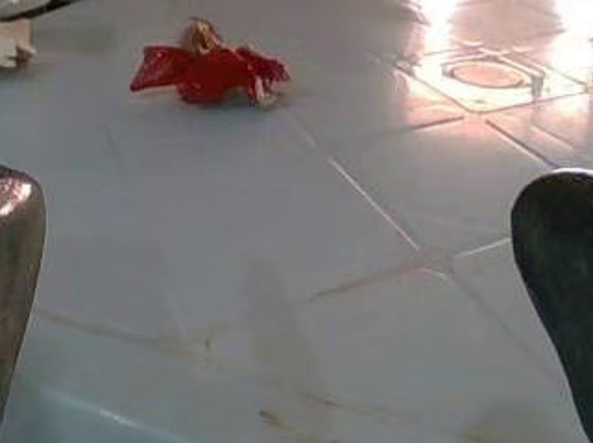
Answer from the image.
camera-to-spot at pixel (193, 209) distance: 0.322 m
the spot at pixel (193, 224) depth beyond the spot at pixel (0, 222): 0.225 m
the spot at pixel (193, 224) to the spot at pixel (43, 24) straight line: 0.346 m
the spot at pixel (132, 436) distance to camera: 0.212 m
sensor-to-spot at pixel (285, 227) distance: 0.313 m
